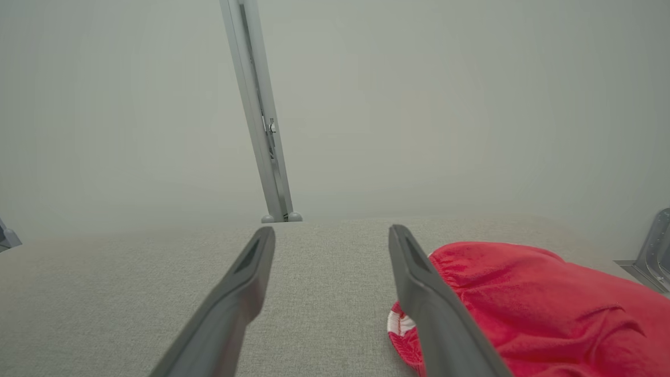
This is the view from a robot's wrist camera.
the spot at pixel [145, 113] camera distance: 28.2 inches.
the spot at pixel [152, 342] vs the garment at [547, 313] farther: The spot at pixel [152, 342].
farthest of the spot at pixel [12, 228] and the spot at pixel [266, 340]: The spot at pixel [12, 228].
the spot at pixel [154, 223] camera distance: 32.9 inches.
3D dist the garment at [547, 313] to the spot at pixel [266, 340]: 9.0 inches.
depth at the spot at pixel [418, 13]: 23.7 inches.
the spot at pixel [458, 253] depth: 9.6 inches.
